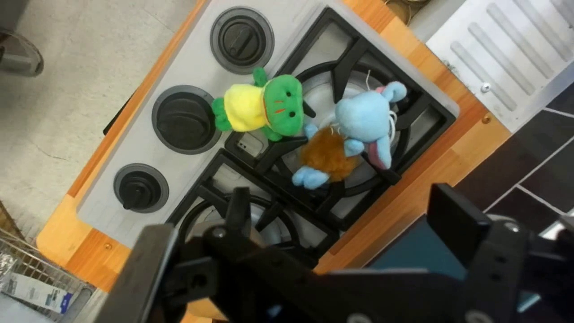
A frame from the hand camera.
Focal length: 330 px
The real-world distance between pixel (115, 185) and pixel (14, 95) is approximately 823 millimetres.
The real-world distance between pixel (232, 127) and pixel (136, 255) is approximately 170 millimetres.
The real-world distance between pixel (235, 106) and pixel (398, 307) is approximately 192 millimetres.
